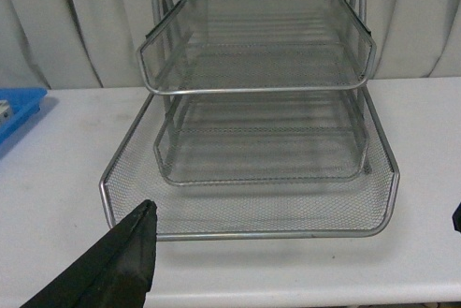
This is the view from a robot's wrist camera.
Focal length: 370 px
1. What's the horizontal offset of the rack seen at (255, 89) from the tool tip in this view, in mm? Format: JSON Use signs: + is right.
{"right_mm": -18}
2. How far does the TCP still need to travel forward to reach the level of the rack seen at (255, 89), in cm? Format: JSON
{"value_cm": 27.7}
